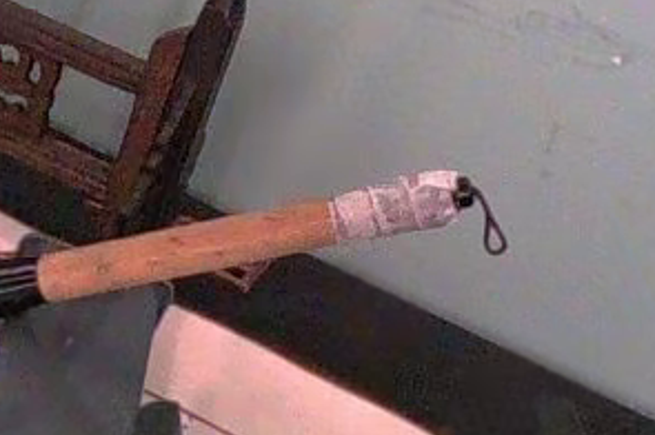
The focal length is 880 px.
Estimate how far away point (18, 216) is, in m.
0.39
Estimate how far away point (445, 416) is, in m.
0.38
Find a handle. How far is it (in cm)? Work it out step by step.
Pixel: (418, 200)
Endpoints: (38, 276), (456, 194)
Span in the image = sqrt((456 - 38)**2 + (276 - 194)**2) = 426 px
Real span ~ 11.6 cm
Depth = focal length * real span / span in the image = 880 * 11.6 / 426 = 24.0 cm
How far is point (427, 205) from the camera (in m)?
0.22
